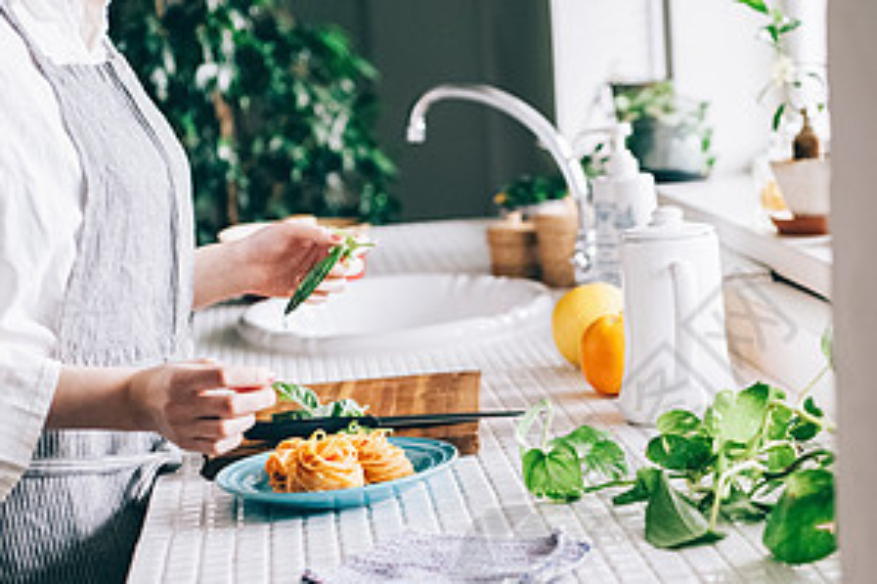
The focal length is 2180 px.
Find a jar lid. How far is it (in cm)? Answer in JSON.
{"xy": [667, 227], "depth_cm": 240.3}
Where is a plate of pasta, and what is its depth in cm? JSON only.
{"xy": [335, 471], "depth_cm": 214.6}
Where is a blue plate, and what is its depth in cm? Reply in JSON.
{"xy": [335, 500], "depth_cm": 213.9}
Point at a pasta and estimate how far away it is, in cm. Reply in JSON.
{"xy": [335, 462], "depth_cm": 215.3}
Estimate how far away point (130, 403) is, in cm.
215.4
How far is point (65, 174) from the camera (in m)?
2.21
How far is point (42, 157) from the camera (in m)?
2.18
